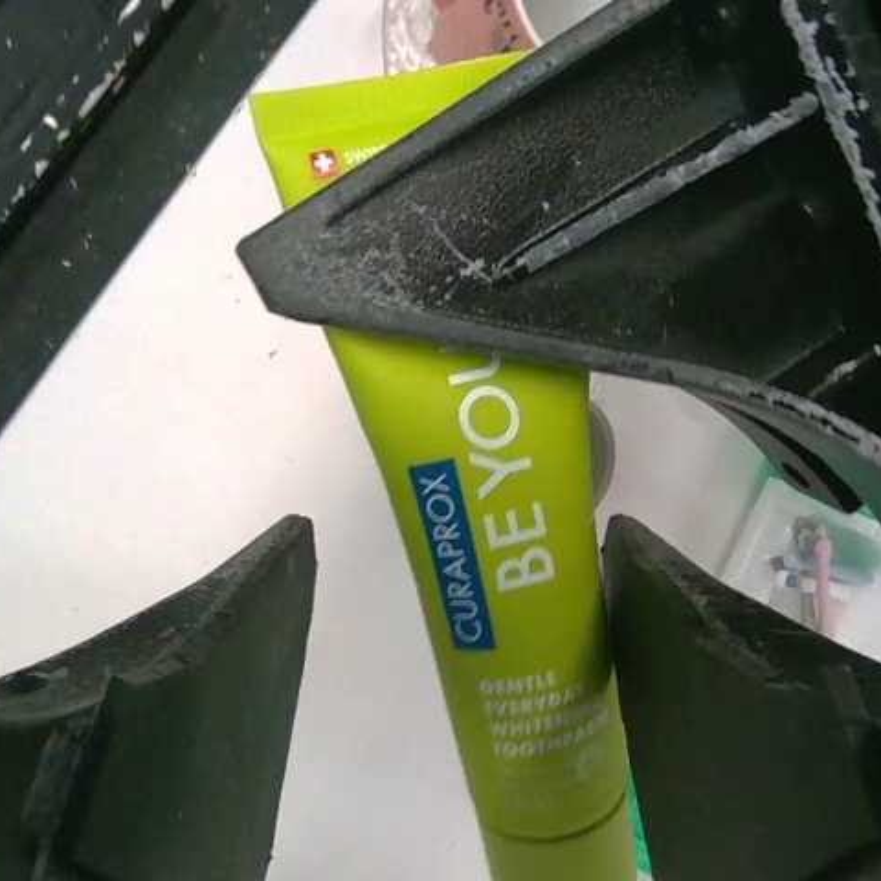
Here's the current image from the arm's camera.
Sideways adjustment for the yellow-green tube @ x=474, y=417?
Answer:
right by 3 mm
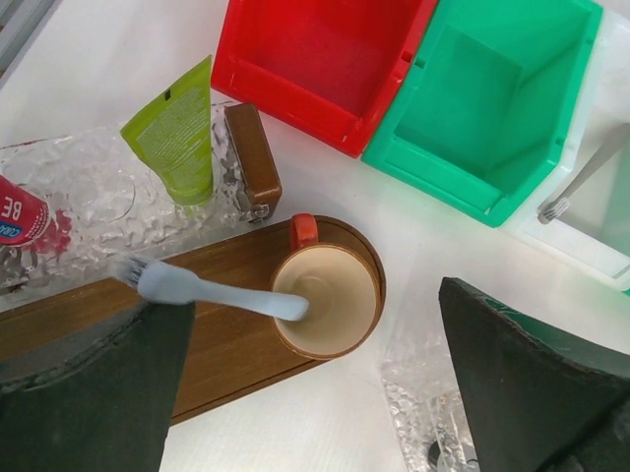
Sideways adjustment for the white bin @ x=628, y=223?
Answer:
right by 259 mm
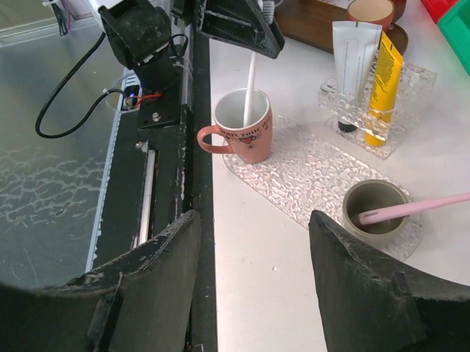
Sideways adjustment for the pinkish mug @ x=248, y=139?
Answer:
left by 10 mm
